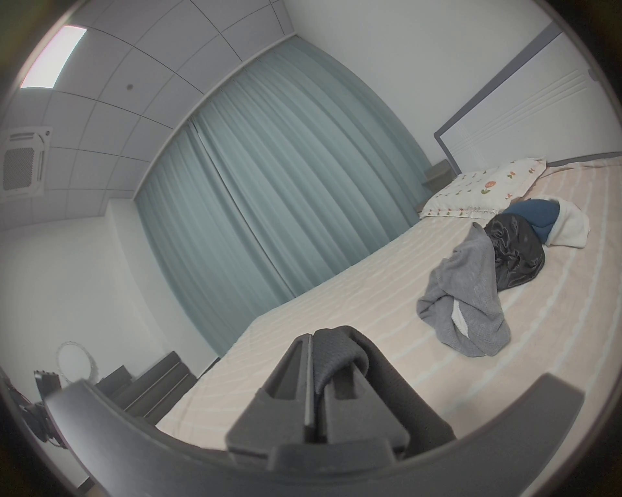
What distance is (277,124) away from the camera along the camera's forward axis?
1343 millimetres

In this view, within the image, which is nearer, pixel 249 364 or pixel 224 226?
pixel 249 364

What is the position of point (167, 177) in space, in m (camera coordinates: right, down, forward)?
(-1.873, -0.935, 1.674)

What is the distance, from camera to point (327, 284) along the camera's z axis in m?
1.09

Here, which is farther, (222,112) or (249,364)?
(222,112)

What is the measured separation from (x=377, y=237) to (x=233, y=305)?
1.63 metres

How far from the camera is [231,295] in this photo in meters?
1.69

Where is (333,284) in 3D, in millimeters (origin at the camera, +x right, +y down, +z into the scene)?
(139, 217, 1010)

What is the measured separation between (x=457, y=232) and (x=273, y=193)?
4.462ft

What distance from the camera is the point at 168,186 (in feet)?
5.54

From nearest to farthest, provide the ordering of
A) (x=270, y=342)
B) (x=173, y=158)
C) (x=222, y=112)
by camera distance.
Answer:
(x=270, y=342) < (x=222, y=112) < (x=173, y=158)

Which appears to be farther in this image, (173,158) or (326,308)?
(173,158)

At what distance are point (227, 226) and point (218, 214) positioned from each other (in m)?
0.18

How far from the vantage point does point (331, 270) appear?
1448 millimetres

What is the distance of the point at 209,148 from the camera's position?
149.8 cm

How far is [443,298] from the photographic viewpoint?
0.28 metres

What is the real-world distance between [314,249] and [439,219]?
0.97 m

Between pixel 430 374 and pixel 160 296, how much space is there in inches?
105.95

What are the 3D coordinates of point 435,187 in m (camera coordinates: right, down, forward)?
(1.063, -0.520, 1.177)

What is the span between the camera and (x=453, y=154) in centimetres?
83.9

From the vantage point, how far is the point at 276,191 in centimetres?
143.6

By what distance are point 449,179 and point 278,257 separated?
156.1cm

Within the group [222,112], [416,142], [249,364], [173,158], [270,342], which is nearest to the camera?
[249,364]
